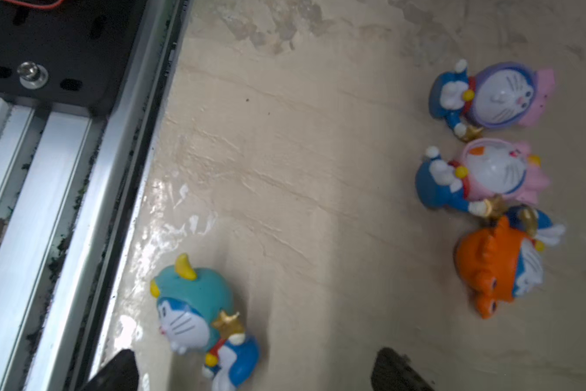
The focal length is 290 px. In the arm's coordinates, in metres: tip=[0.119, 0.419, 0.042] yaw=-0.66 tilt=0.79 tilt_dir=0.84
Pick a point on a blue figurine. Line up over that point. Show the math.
Blue figurine: at (201, 324)
Spot straight below the gripper: (250, 362)
Offset right in the picture ≈ -0.018 m
Offset up in the picture ≈ 0.013 m
Picture right, in the arm's axes = (cos(yaw), sin(yaw)) = (cos(-0.66), sin(-0.66)) = (0.790, -0.613)
Picture up, in the arm's axes = (-sin(yaw), cos(yaw)) = (0.613, 0.790)
Move = offset right × picture right + offset up × picture up = -0.018 × (0.790, -0.613) + 0.013 × (0.613, 0.790) = (-0.006, 0.021) m
Target = tip + move = (0.119, 0.419) + (-0.006, 0.021) = (0.113, 0.440) m
Length of the move = √((-0.006)² + 0.021²) = 0.022 m
Lined up before moving (within 0.02 m)? 0.022 ≥ 0.02, so no
